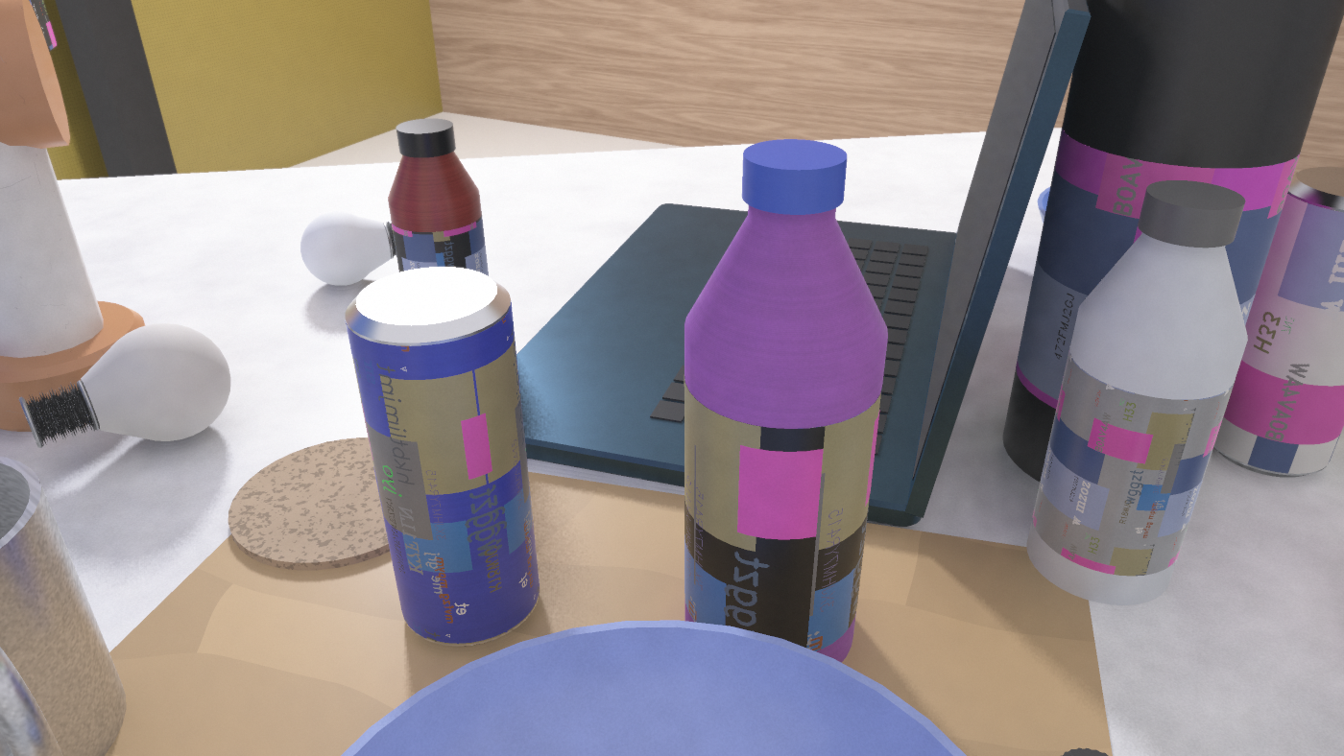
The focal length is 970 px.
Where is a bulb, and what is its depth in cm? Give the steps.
Pixel: (141, 389)
Opposite edges: (110, 348), (146, 438)
Size in pixels = sqrt((146 - 110)**2 + (438 - 348)**2) = 97 px
Real size ~ 4.5 cm
Depth = focal length * real size / size in pixels = 970 * 4.5 / 97 = 45.0 cm
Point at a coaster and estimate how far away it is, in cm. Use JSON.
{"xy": [312, 508], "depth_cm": 43.1}
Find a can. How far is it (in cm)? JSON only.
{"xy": [1294, 340], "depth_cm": 42.1}
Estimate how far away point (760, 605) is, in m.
0.326
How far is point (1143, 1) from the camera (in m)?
0.348
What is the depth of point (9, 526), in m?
0.326
